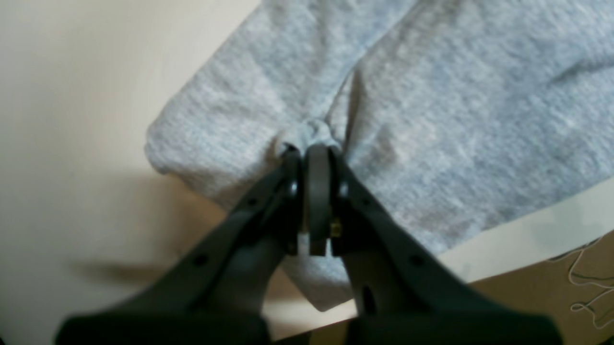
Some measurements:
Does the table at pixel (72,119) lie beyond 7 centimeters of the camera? yes
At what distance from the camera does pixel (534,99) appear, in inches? 4.1 inches
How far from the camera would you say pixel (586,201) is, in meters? 0.114 meters
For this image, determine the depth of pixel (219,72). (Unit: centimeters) 12.3 centimeters
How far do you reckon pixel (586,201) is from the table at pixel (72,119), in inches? 10.6 inches
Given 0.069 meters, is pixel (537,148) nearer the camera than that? no
